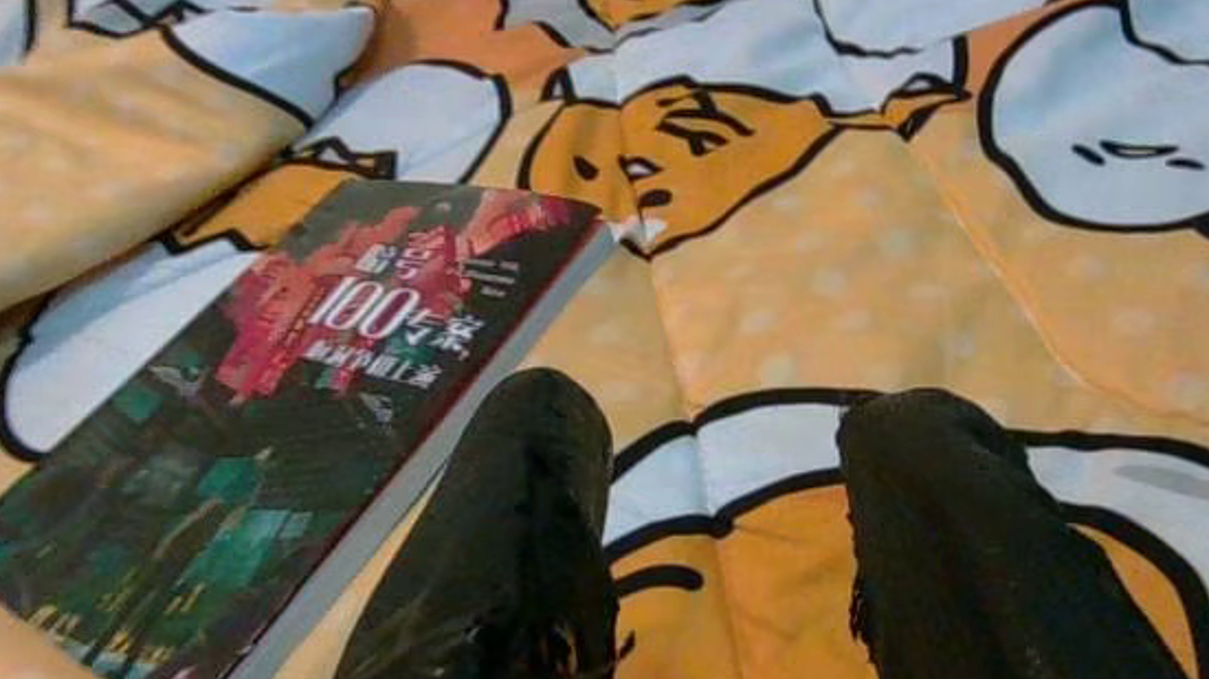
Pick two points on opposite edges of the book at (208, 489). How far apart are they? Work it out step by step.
Actual size ≈ 19.6 cm
Endpoints: (76, 657), (450, 185)
Size in the image = √((450 - 76)² + (657 - 185)²) = 602 px
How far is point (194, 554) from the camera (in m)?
0.250
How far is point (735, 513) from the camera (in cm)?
23.1
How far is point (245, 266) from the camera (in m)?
0.364
